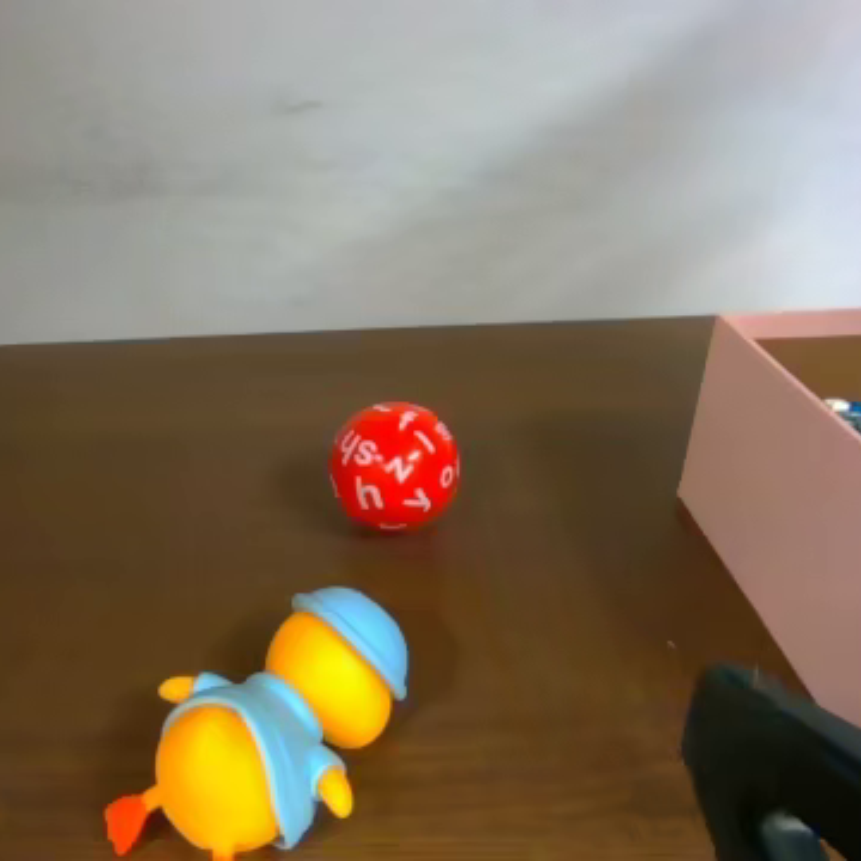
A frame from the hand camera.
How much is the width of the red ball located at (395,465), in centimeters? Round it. The red ball located at (395,465): about 6 cm.
